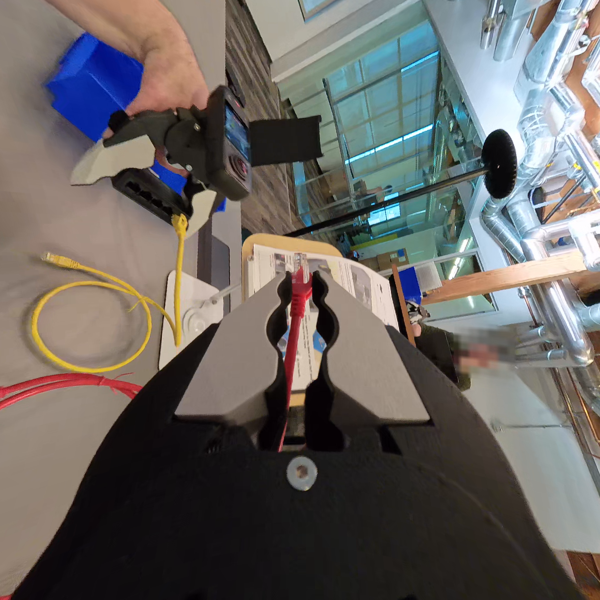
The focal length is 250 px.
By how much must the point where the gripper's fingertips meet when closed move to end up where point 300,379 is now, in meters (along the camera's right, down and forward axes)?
(0.000, 0.156, 0.295)

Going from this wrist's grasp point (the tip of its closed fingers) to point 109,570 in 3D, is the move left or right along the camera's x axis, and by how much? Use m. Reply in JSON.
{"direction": "left", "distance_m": 0.030}

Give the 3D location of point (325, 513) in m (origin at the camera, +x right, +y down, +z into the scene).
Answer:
(0.005, 0.038, 0.044)

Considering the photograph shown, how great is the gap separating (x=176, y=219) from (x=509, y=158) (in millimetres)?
1911

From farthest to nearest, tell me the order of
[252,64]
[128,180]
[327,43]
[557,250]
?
1. [327,43]
2. [252,64]
3. [557,250]
4. [128,180]

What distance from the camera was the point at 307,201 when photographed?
4.537m

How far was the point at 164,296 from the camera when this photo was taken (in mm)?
493

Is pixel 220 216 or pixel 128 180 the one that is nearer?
pixel 128 180

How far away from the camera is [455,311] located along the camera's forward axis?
3.687 metres

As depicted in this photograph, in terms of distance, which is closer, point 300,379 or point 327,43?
point 300,379

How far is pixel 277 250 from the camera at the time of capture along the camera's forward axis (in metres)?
0.528

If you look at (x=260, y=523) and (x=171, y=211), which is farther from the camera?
(x=171, y=211)

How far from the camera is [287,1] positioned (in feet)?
12.216

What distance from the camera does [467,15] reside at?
3228mm

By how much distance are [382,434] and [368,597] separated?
1.15 inches

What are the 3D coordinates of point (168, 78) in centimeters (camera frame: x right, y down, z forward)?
(-13.3, -22.5, 25.6)

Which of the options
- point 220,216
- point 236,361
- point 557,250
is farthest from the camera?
point 557,250

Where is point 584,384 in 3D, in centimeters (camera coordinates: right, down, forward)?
(287.5, 85.6, 254.0)

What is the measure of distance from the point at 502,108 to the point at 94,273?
403.4 centimetres

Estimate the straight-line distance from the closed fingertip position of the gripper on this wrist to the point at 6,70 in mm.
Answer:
524

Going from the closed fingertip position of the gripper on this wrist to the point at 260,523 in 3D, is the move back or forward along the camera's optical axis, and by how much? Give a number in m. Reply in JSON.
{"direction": "back", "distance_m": 0.109}

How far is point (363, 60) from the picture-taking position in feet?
14.681

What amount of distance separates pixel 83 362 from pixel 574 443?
5.097 m

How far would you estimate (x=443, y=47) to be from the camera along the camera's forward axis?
130.36 inches

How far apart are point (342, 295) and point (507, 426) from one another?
15.785 feet

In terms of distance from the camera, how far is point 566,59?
2.085 meters

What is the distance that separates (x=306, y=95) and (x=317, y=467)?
594.4 cm
